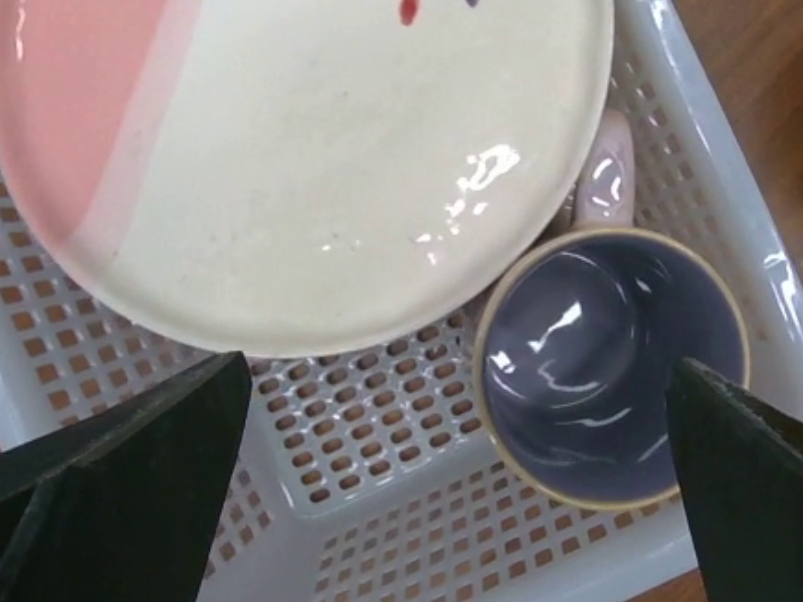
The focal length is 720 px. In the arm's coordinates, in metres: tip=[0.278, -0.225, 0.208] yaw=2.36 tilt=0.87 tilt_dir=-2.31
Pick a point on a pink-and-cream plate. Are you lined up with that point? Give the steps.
Pink-and-cream plate: at (294, 43)
Where the gripper would land if it went straight down: (473, 343)
Offset right in the picture ≈ -0.060 m
Offset up in the picture ≈ 0.096 m
Picture right, in the arm's axes = (cos(yaw), sin(yaw)) = (cos(2.36), sin(2.36)) = (-0.710, 0.704)
Picture up, in the arm's axes = (-sin(yaw), cos(yaw)) = (-0.704, -0.710)
Move = offset right · picture right + offset up · picture up = -0.060 · (-0.710, 0.704) + 0.096 · (-0.704, -0.710) = (-0.025, -0.110) m
New position = tip + move = (0.278, -0.225) + (-0.025, -0.110) = (0.253, -0.335) m
Distance to move = √((-0.025)² + (-0.110)²) = 0.113 m
Lined up (within 0.02 m)? 0.113 ≥ 0.02, so no
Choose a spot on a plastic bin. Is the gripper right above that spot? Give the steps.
Plastic bin: at (384, 556)
Where the gripper would land if it went straight down: (473, 343)
Offset right in the picture ≈ -0.041 m
Offset up in the picture ≈ -0.095 m
Picture right, in the arm's axes = (cos(yaw), sin(yaw)) = (cos(2.36), sin(2.36)) = (-0.710, 0.704)
Picture up, in the arm's axes = (-sin(yaw), cos(yaw)) = (-0.704, -0.710)
Move = offset right · picture right + offset up · picture up = -0.041 · (-0.710, 0.704) + (-0.095) · (-0.704, -0.710) = (0.096, 0.039) m
New position = tip + move = (0.278, -0.225) + (0.096, 0.039) = (0.374, -0.186) m
Distance to move = √(0.096² + 0.039²) = 0.104 m
Lined up (within 0.02 m)? 0.104 ≥ 0.02, so no
